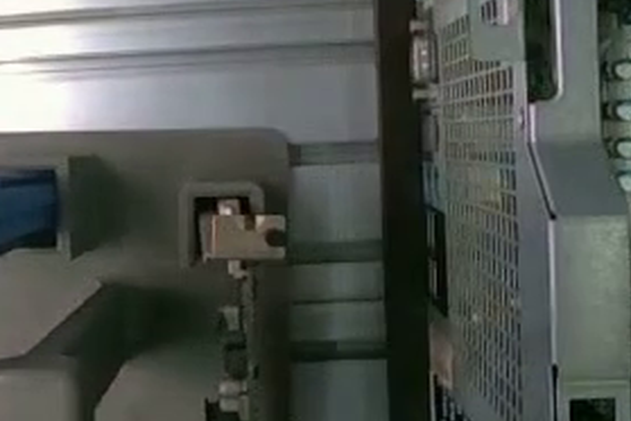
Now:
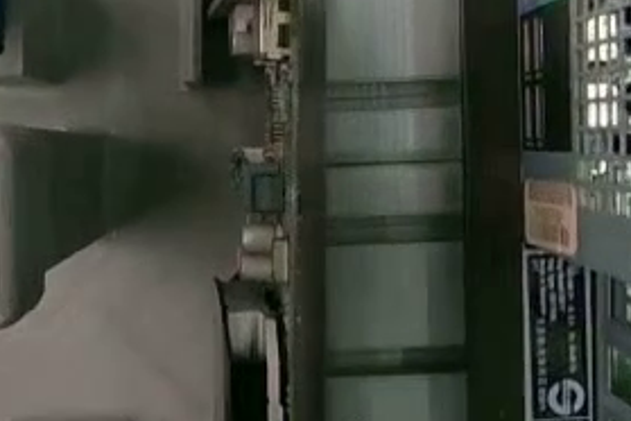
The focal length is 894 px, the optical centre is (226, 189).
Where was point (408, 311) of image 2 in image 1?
[351, 408]
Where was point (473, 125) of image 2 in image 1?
[393, 280]
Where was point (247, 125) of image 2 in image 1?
[231, 277]
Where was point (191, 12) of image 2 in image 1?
[186, 217]
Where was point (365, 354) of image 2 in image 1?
out of view
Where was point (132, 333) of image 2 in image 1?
out of view
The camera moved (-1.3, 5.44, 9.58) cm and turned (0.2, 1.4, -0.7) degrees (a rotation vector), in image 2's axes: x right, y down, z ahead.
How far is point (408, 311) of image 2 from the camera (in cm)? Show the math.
Match in image 1: (351, 408)
Lens distortion: small
Corrected for the turn = (351, 408) rotated by (-0.2, -1.4, 0.7) degrees = (326, 412)
Parallax in y = 412 − 311 = 101 px
Pixels from centre = 412 − 189 = 223 px
Depth = (focal length × move down − pixels from centre × move ahead) / parallax = (894 × 5.44 − 223 × 9.58) / 101 = (4863.36 − 2136.34) / 101 = 2727.02 / 101 = 27.0 cm
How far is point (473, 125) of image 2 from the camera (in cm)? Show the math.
Match in image 1: (393, 280)
Lens distortion: small
Corrected for the turn = (393, 280) rotated by (-0.2, -1.4, 0.7) degrees = (369, 285)
Parallax in y = 285 − 125 = 160 px
Pixels from centre = 285 − 189 = 96 px
Depth = (focal length × move down − pixels from centre × move ahead) / parallax = (894 × 5.44 − 96 × 9.58) / 160 = (4863.36 − 919.68) / 160 = 3943.68 / 160 = 24.6 cm
